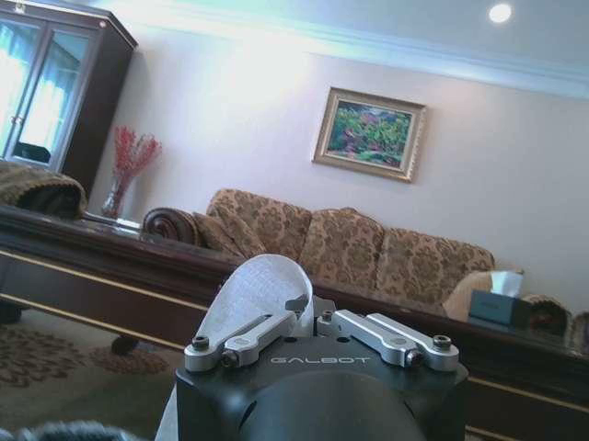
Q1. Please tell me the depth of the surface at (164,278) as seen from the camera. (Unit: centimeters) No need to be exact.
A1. Close to 77 cm.

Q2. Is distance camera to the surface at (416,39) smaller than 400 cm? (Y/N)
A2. Y.

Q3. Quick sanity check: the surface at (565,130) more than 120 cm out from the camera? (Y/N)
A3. Y.

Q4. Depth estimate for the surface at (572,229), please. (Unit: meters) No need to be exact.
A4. Maybe 2.64 m.

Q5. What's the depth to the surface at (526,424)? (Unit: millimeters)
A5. Maybe 681 mm.

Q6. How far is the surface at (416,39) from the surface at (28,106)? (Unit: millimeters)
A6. Roughly 3124 mm.

